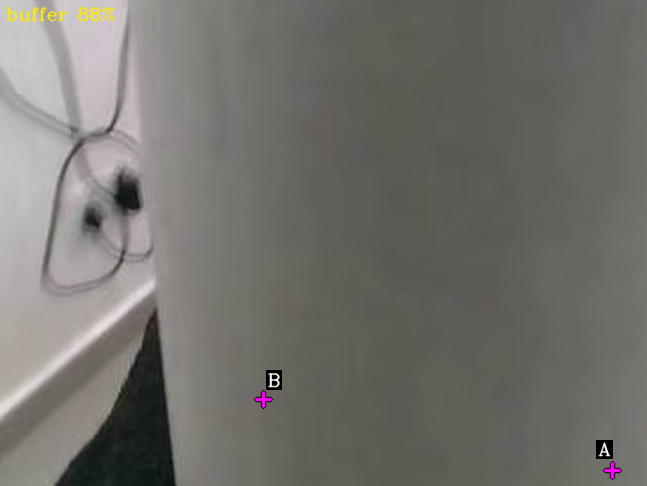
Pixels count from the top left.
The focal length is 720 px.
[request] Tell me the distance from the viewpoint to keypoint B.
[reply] That's 0.06 m.
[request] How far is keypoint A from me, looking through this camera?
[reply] The depth is 0.06 m.
